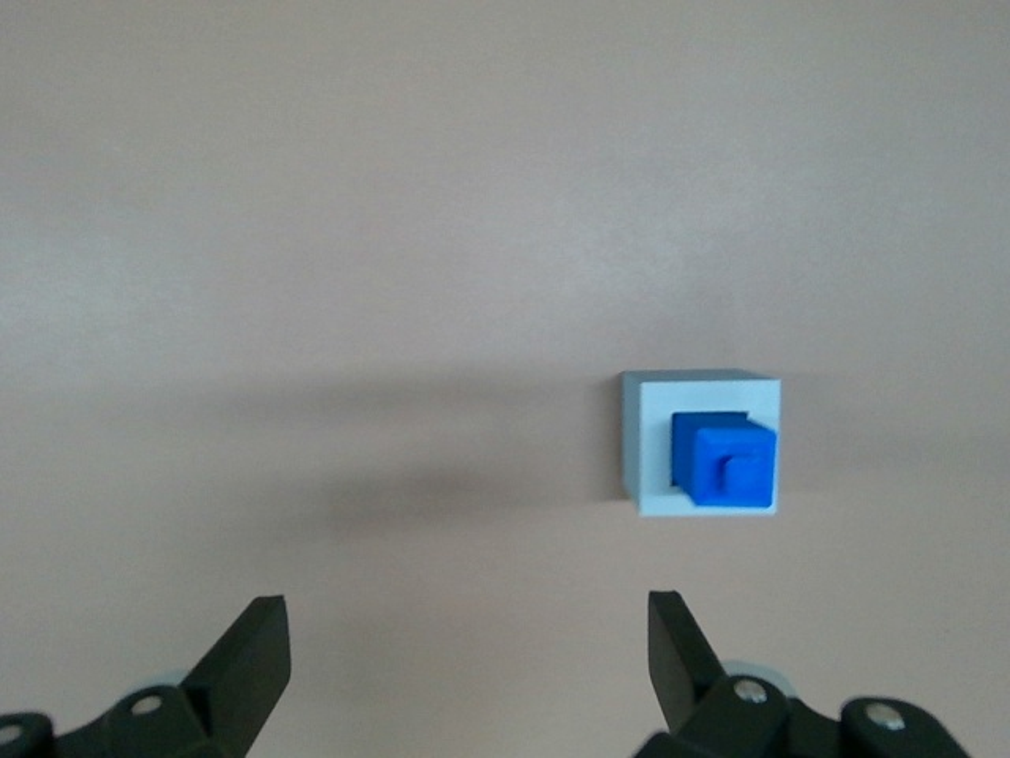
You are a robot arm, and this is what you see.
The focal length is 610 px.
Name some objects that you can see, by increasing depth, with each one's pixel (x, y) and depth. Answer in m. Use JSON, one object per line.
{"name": "blue block", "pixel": [718, 458], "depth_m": 0.347}
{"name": "light blue box", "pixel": [649, 398], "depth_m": 0.399}

